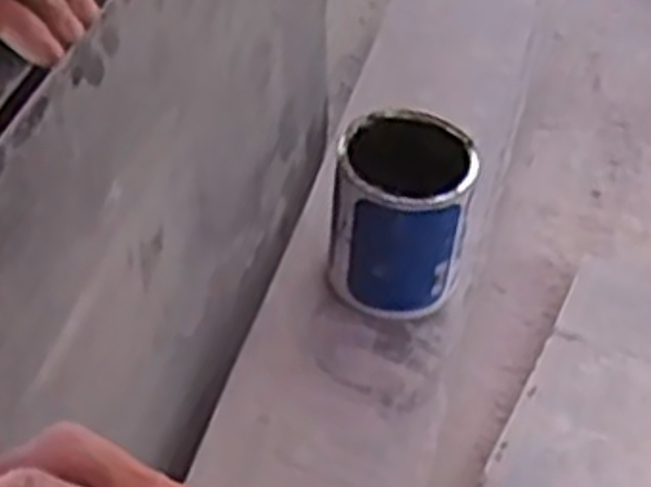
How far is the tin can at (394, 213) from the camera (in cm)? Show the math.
Endpoints: (403, 109), (403, 319)
Real size ≈ 15.4 cm
Apparent size = 319 − 109 = 210 px
Focal length ≈ 1120 px
Depth = focal length × real size / apparent size = 1120 × 15.4 / 210 = 82.1 cm
